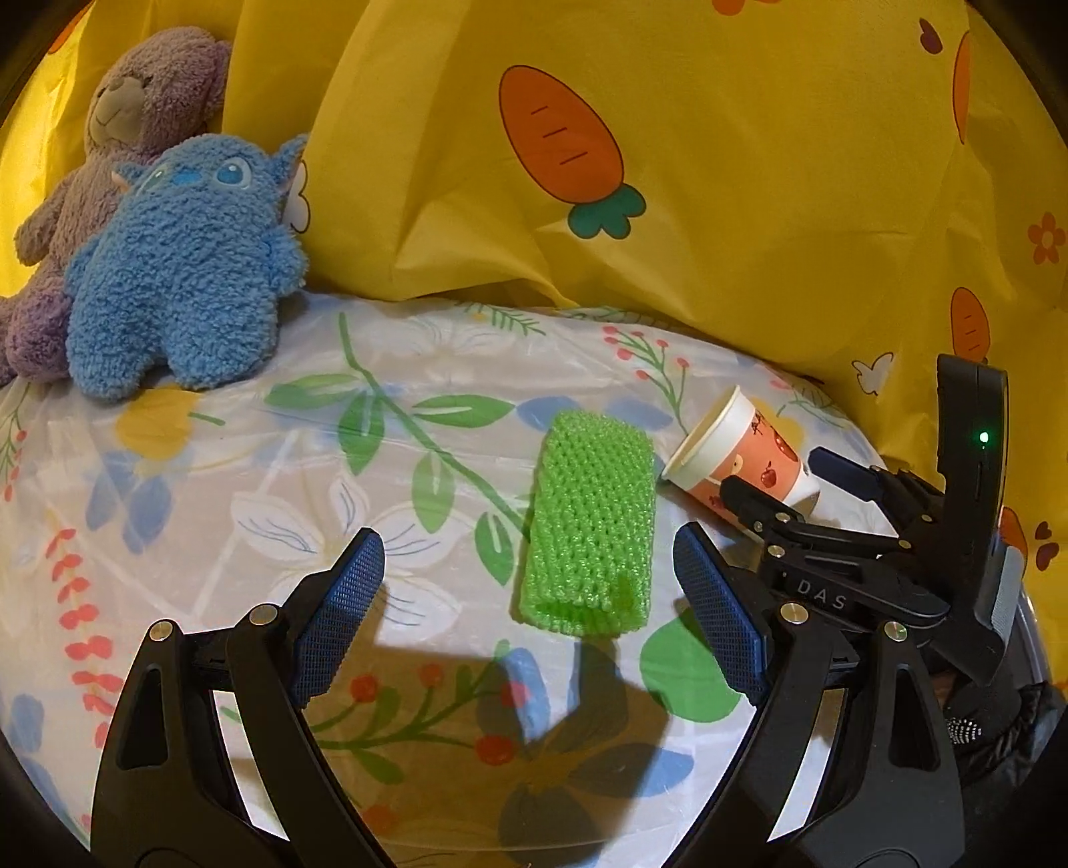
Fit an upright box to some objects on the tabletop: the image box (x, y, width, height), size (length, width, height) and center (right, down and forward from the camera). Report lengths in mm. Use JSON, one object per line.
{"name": "green foam mesh sleeve", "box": [519, 411, 136, 225], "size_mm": [115, 57, 31], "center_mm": [27, 36, 186]}

